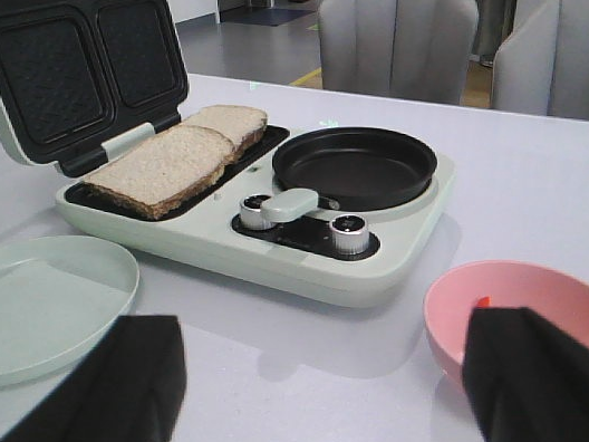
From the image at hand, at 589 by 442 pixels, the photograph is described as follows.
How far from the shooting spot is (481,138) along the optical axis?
2.529ft

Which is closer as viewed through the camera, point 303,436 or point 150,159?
point 303,436

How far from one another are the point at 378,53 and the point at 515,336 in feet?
5.808

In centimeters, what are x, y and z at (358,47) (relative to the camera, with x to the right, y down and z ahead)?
(20.6, -55.7, 174.2)

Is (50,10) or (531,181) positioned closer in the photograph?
(50,10)

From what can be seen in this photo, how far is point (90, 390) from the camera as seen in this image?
84mm

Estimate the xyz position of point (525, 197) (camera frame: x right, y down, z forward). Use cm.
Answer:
(26.5, -2.7, 62.2)

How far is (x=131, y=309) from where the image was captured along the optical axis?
47.7 cm

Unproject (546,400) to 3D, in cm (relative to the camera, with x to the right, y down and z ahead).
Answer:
(3.5, 2.5, 7.7)

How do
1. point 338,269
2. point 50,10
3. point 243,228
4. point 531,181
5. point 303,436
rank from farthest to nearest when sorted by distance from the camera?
point 531,181 > point 50,10 > point 243,228 > point 338,269 > point 303,436

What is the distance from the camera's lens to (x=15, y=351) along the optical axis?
43.5 centimetres

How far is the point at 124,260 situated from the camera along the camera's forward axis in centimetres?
51.0

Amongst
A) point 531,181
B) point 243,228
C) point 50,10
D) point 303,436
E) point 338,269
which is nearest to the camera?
point 303,436

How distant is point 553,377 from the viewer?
8.1cm

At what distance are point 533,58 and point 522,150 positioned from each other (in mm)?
549

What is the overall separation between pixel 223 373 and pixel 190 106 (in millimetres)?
625

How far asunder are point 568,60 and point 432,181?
85.9 centimetres

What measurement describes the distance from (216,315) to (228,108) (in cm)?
31.6

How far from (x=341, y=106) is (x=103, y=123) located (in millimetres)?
432

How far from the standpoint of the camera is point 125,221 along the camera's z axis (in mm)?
498

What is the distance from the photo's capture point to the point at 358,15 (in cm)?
170.8

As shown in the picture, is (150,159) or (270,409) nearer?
(270,409)

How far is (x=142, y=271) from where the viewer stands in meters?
0.524
